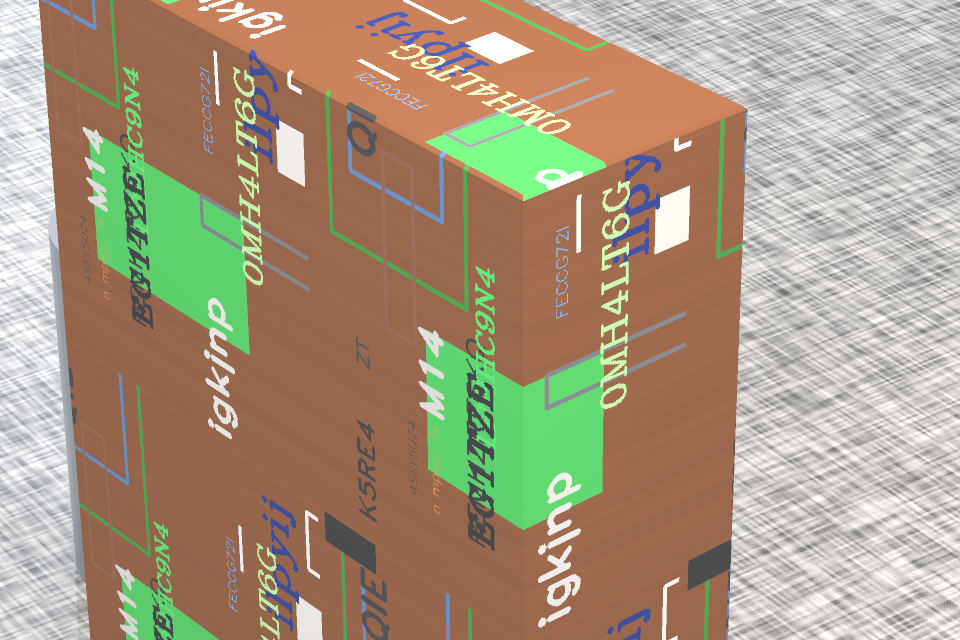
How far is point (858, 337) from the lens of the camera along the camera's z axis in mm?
1014

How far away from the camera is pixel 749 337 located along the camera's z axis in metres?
1.01

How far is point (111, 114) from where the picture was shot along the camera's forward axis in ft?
2.38

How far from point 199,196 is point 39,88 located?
0.47 metres

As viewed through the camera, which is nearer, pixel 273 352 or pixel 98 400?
pixel 273 352

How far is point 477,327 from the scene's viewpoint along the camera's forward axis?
64.3 cm

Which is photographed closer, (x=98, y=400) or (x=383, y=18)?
(x=383, y=18)

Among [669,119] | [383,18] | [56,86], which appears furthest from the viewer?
[56,86]

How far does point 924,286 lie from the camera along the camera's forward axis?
104.2 cm

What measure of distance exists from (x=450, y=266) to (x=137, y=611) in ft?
0.61

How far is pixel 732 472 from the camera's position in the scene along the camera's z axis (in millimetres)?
692

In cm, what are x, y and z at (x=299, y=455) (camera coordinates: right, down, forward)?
(-3.9, 2.9, 71.2)

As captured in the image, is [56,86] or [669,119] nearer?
[669,119]

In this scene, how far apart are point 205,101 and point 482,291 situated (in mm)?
89

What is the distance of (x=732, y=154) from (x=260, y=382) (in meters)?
0.12

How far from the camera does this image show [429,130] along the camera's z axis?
642mm

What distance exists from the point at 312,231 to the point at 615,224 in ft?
0.24

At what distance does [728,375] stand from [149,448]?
15.3 centimetres

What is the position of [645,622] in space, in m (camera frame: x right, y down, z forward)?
(0.035, 0.063, 0.693)

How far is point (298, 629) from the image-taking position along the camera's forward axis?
0.74 m

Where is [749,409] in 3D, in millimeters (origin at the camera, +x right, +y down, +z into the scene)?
(79, 26, 979)

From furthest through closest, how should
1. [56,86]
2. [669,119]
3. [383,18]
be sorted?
1. [56,86]
2. [383,18]
3. [669,119]

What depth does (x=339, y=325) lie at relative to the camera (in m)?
0.68
